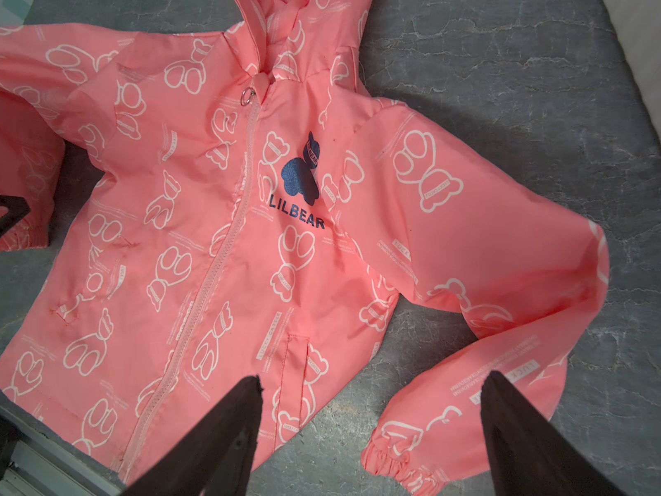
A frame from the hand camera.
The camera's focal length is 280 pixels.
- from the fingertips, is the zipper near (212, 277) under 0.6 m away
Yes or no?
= yes
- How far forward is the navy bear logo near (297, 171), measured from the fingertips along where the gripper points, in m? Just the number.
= 0.218
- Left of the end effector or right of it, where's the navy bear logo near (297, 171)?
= left
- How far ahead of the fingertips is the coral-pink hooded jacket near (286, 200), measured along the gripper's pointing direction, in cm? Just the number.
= 21.3
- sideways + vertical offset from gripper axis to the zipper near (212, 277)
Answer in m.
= left: 0.169, then down: 0.075
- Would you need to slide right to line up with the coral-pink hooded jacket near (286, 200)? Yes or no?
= no
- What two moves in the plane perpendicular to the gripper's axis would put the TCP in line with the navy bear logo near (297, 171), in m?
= left: 0.073, then up: 0.024
